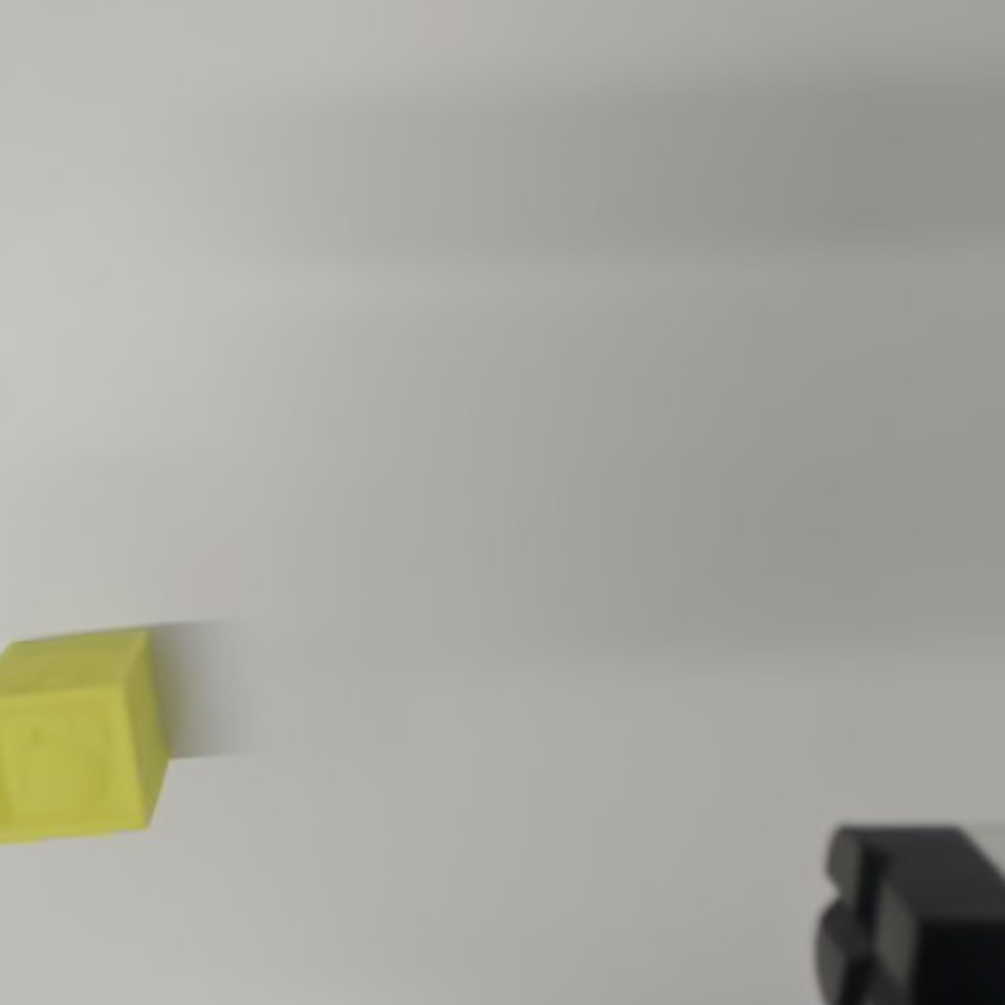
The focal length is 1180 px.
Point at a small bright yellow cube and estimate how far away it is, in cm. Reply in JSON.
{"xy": [71, 733], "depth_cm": 40.4}
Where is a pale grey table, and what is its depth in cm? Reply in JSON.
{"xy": [539, 322], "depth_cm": 41.5}
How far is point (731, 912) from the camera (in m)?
0.48
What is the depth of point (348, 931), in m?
0.48
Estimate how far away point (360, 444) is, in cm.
42.6
